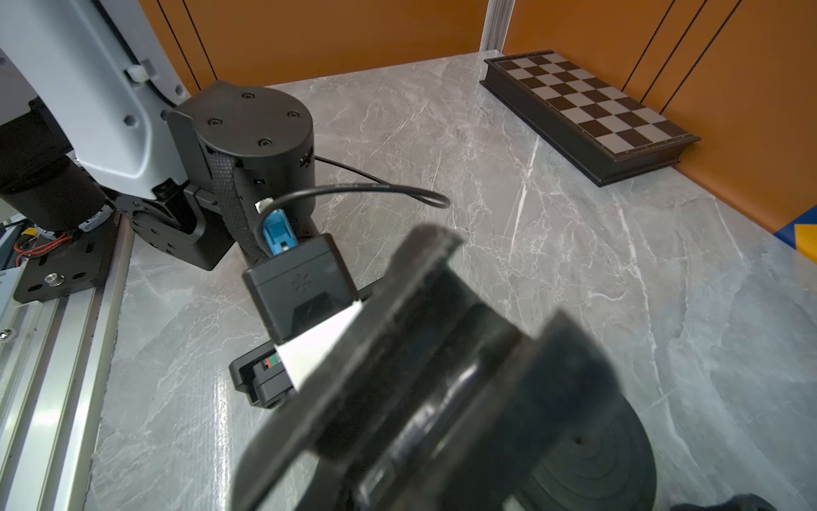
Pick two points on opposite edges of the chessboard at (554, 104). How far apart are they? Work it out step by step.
Real size ≈ 31.4 cm
Edge pixels: (489, 66), (659, 167)
Size in the image = √((659 − 489)² + (167 − 66)²) = 198 px
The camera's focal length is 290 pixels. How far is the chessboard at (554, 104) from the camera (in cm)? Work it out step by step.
Depth = focal length × real size / size in the image = 290 × 31.4 / 198 = 46.0 cm
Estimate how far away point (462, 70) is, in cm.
60.1
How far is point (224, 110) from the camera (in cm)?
15.1
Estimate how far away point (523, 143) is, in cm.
44.7
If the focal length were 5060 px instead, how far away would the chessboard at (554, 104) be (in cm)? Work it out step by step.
Depth = focal length × real size / size in the image = 5060 × 31.4 / 198 = 802.4 cm
